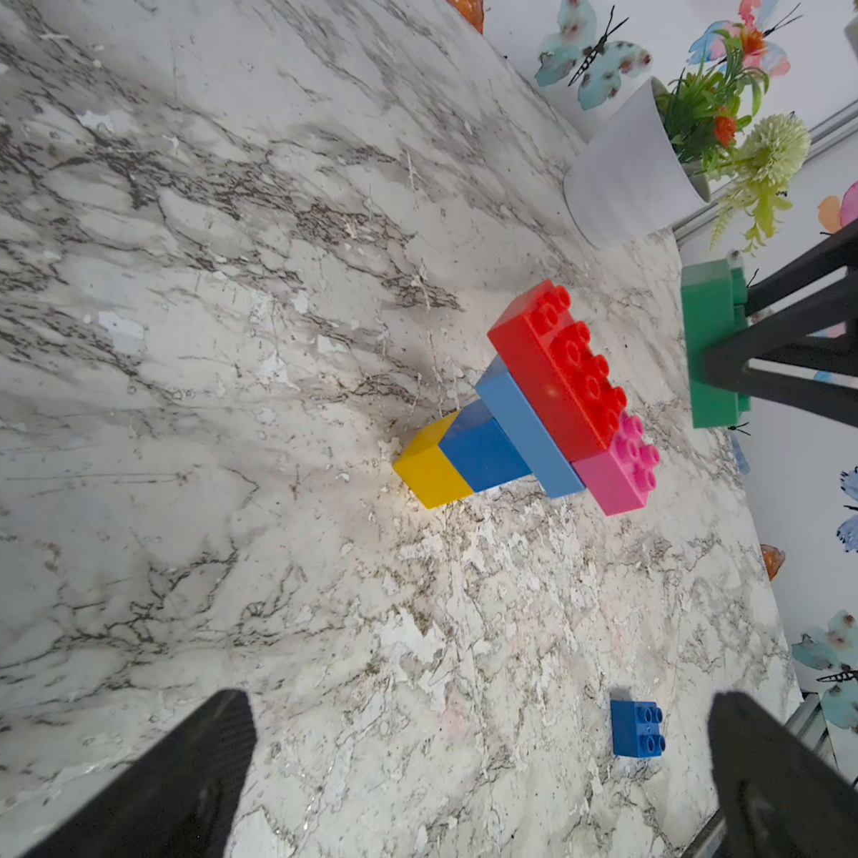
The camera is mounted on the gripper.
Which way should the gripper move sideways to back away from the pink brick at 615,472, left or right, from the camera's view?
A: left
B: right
A
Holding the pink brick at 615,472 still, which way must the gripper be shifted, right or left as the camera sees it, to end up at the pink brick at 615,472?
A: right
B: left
A
